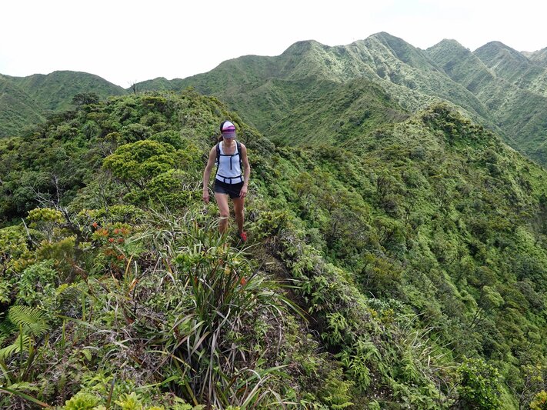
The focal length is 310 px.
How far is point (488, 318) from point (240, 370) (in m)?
17.6

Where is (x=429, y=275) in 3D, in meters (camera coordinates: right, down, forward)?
(8.13, 3.68, 15.86)

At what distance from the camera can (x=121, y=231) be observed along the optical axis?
14.0ft

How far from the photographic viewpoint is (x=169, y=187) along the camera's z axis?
647cm

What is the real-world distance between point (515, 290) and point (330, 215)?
13746 millimetres

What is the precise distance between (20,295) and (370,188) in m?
20.9

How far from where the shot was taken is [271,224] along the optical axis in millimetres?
5378

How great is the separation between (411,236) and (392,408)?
51.5 feet

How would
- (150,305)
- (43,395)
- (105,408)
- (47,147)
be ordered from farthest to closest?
(47,147) > (150,305) > (43,395) > (105,408)

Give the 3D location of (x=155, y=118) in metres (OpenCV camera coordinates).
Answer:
(-6.30, -4.63, 16.72)

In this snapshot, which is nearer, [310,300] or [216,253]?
[216,253]

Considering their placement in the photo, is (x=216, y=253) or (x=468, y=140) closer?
(x=216, y=253)

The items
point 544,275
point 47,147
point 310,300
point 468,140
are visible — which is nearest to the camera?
point 310,300

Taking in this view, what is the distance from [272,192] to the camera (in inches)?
531

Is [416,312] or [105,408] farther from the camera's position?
[416,312]

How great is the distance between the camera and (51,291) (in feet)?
10.3

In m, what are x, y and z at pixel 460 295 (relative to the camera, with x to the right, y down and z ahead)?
(10.02, 4.86, 16.28)

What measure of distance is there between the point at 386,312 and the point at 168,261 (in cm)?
414

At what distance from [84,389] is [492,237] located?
27.1 m

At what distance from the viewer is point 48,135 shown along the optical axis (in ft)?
61.0

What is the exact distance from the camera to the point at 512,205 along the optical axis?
2992cm

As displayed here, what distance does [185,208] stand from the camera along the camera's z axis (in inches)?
236

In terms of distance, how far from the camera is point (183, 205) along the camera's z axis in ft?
20.2
